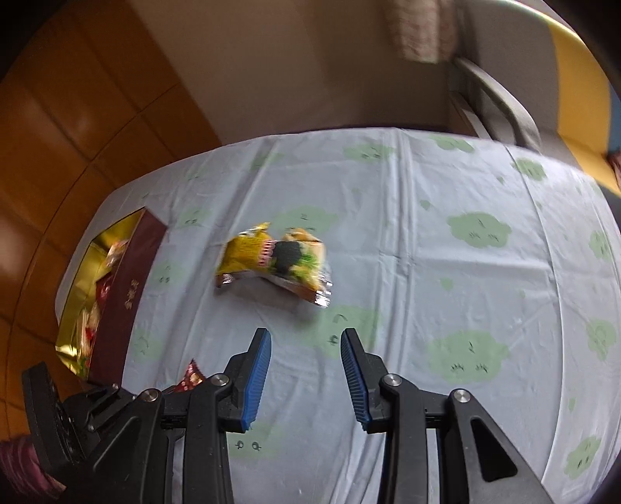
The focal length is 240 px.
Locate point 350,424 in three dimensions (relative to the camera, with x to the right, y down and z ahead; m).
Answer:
(0.033, 0.111, 0.144)

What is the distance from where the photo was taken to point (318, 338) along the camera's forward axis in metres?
0.185

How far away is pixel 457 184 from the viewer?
0.698 ft

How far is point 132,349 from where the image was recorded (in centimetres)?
24.0

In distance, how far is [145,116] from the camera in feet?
2.762

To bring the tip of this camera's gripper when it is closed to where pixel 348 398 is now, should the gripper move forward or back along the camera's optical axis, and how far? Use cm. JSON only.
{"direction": "forward", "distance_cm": 2.6}

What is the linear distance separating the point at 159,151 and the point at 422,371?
4.608ft

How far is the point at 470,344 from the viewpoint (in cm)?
14.5

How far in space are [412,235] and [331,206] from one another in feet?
0.298

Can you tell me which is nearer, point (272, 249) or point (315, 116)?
point (272, 249)

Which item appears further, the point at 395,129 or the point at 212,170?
the point at 212,170

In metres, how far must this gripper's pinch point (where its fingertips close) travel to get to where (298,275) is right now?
0.065

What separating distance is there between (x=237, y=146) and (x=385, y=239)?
0.342 m

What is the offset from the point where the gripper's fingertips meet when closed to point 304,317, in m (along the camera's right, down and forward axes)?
(-0.001, 0.002, 0.068)

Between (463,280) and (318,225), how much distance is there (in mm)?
149

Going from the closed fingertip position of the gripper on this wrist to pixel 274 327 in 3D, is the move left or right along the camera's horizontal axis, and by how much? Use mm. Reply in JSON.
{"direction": "left", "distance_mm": 27}

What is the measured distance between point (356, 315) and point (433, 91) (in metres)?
1.186

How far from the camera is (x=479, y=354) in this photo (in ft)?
0.453

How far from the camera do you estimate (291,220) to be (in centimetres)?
25.4

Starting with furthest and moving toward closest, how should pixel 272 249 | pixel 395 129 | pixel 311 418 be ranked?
pixel 395 129, pixel 272 249, pixel 311 418

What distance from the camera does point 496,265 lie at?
0.163 meters

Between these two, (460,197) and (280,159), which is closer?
(460,197)

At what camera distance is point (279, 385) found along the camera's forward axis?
174mm

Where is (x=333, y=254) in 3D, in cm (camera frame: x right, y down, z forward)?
(2.7, -1.5, 21.8)

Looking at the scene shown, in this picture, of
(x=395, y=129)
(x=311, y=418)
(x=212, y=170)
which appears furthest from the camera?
(x=212, y=170)

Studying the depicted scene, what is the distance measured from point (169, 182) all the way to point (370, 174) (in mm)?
421

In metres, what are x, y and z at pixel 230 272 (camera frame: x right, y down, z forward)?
(-0.070, 0.002, 0.218)
